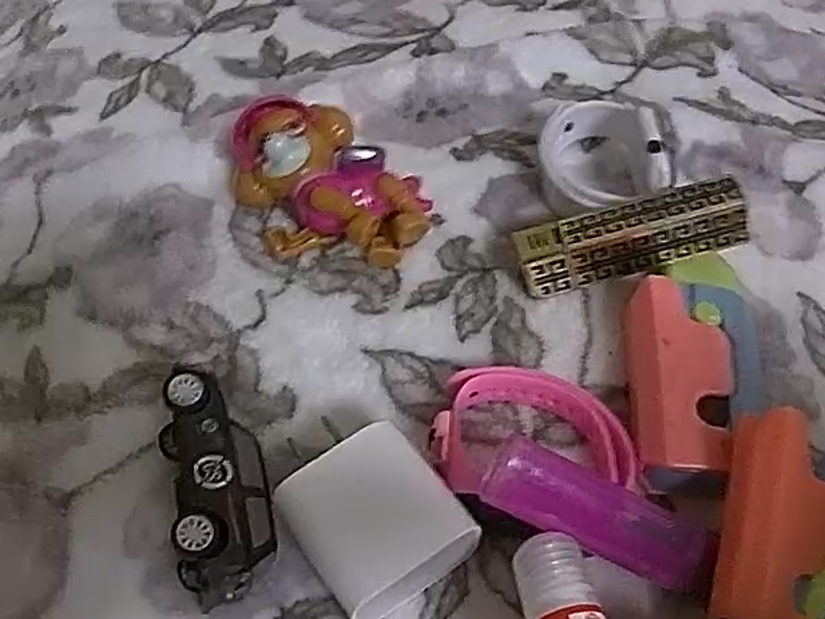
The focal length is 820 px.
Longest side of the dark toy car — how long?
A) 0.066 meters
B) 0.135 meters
A
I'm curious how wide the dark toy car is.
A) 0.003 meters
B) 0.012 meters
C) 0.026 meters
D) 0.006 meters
C
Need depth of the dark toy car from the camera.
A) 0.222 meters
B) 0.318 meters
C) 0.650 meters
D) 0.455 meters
A
